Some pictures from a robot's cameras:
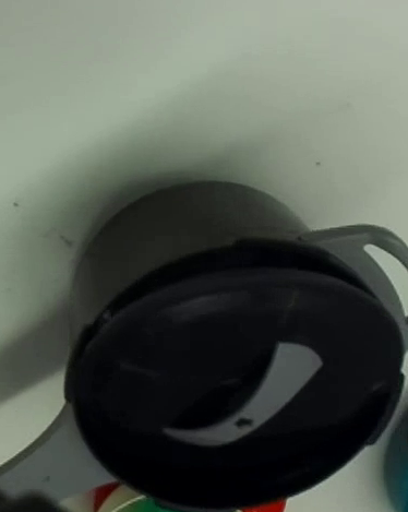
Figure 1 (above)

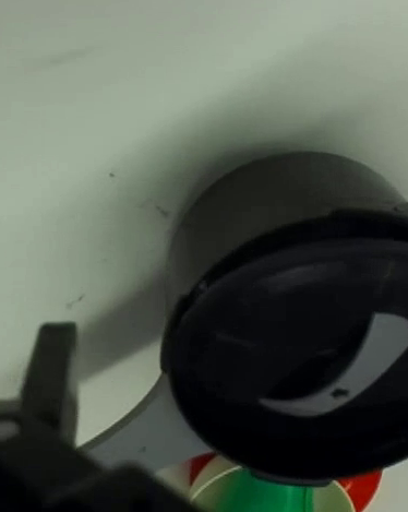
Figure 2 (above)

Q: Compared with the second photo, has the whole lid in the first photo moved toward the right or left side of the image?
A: left
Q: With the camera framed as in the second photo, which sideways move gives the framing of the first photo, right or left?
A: right
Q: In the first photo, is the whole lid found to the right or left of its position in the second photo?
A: left
